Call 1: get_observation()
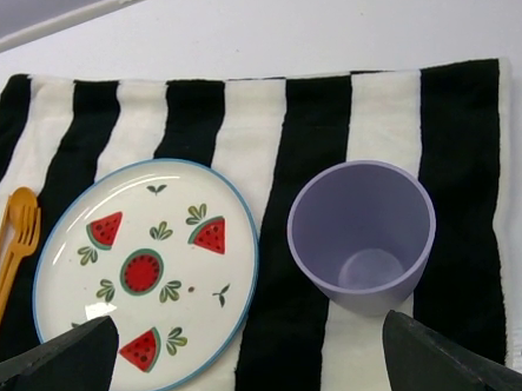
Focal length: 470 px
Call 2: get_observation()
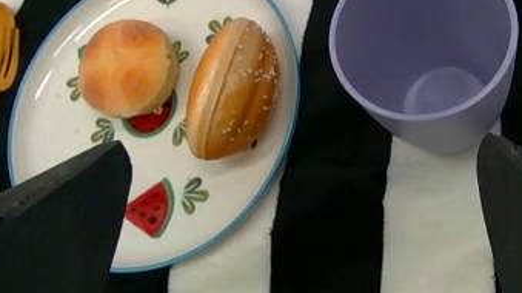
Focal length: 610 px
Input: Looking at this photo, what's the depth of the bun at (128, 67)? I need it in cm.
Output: approx. 36.6 cm
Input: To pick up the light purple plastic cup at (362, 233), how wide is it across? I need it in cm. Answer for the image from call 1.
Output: approx. 7.9 cm
